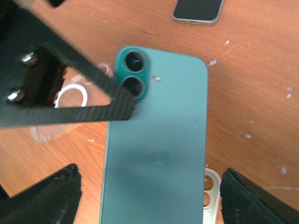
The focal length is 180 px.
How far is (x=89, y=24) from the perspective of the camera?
33.5cm

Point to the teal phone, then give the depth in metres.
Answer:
(154, 154), 0.117 metres

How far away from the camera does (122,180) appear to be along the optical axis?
111mm

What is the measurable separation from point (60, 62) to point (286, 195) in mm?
246

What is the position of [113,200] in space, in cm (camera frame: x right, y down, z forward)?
(-2.2, 5.3, 10.9)

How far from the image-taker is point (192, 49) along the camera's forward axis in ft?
0.88

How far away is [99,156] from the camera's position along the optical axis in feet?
0.81

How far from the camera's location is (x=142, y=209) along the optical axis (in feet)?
0.37

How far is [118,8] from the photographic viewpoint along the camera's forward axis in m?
0.33

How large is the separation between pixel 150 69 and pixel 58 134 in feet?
0.69

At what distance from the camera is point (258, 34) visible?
0.25 meters

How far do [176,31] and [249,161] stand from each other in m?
0.21

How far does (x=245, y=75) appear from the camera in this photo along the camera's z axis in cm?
23.9

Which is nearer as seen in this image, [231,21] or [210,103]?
[210,103]

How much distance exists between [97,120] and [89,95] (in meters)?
0.18

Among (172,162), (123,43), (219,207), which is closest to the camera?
(172,162)

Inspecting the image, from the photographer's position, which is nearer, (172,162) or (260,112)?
(172,162)

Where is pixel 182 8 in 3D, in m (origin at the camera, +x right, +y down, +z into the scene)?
(0.053, -0.165, 0.289)
